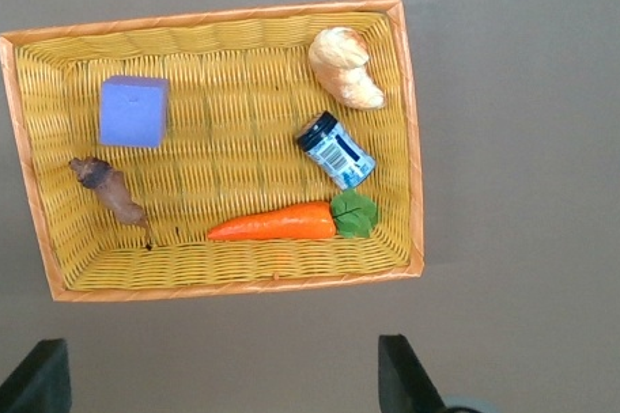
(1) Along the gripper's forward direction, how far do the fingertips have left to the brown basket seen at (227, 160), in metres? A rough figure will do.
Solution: Approx. 0.42 m.
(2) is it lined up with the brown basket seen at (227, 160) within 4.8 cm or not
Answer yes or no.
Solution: Yes.
